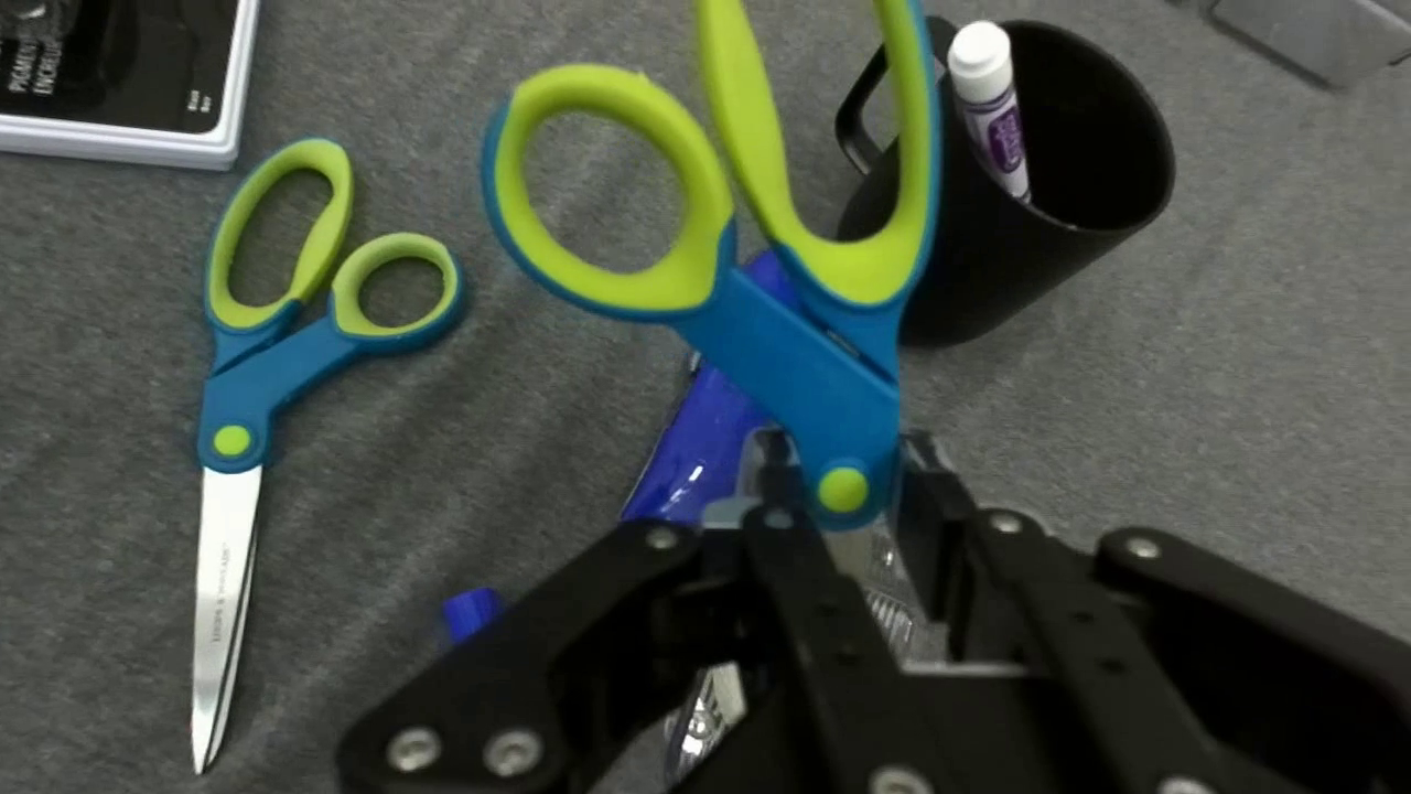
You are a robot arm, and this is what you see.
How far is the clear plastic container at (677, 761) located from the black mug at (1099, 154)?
25.5 centimetres
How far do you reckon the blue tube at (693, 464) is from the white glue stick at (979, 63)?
15.1 centimetres
